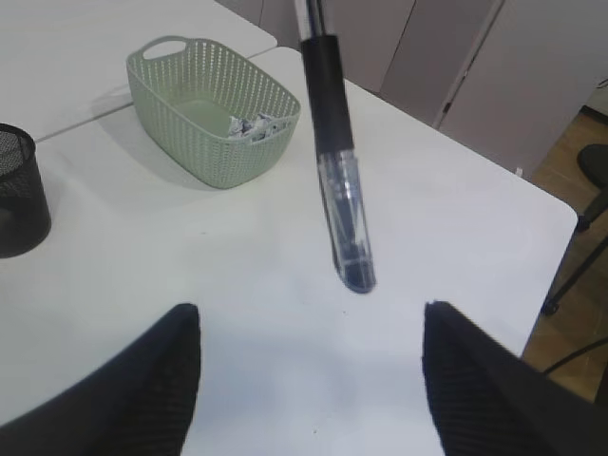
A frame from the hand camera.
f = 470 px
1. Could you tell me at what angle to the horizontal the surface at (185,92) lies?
73 degrees
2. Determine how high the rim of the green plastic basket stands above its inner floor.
8.8 centimetres
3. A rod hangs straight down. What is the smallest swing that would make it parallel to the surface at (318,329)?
90 degrees
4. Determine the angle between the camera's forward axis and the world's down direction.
44 degrees
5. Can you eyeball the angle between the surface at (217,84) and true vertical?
12 degrees
